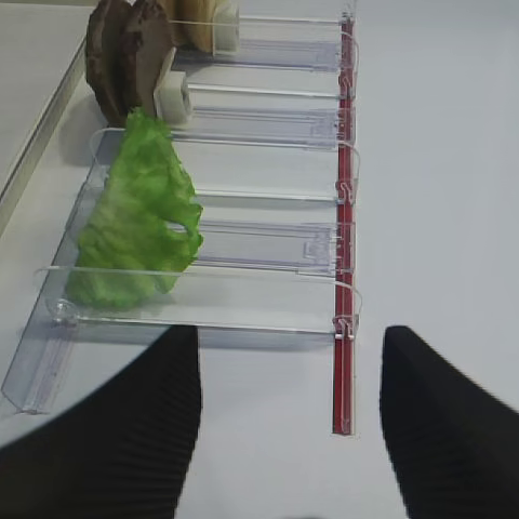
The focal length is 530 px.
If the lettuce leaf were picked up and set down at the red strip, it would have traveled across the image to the right.
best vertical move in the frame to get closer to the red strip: down
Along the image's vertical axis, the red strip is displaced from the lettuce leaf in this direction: down.
